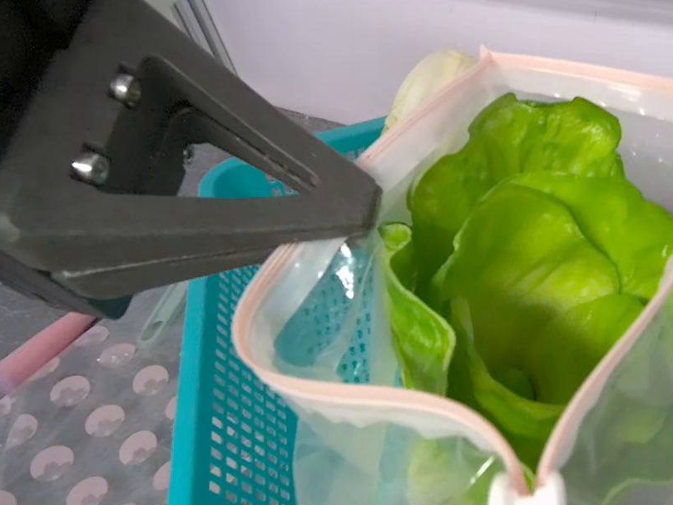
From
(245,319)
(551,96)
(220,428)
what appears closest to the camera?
(245,319)

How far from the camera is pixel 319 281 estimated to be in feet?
0.510

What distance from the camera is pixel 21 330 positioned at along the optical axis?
667 millimetres

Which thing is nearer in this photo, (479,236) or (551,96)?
(479,236)

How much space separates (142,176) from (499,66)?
0.109 m

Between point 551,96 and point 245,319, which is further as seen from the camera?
point 551,96

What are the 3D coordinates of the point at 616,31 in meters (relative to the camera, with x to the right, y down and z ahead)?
(0.245, -0.186, 0.461)

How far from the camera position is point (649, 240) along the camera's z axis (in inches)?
5.30

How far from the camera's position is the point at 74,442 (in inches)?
21.10

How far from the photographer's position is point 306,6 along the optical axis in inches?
28.67

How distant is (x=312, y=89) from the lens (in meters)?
0.809

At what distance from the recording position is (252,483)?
36.7cm

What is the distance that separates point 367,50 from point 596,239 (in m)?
0.593

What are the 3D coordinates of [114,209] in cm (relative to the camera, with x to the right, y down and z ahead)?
(-4.5, -0.8, 14.6)

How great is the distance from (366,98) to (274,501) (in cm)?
50.1

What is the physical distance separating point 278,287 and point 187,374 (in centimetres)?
26.7

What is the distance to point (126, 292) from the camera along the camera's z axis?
0.165 m

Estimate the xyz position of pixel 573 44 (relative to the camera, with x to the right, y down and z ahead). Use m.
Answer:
(0.221, -0.185, 0.500)

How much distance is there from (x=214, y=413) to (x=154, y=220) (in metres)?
0.260

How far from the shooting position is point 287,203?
153mm

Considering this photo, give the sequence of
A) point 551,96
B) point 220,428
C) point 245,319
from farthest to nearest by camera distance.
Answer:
point 220,428 > point 551,96 > point 245,319

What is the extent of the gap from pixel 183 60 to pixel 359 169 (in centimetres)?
4.7

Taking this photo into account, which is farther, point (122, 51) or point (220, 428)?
point (220, 428)
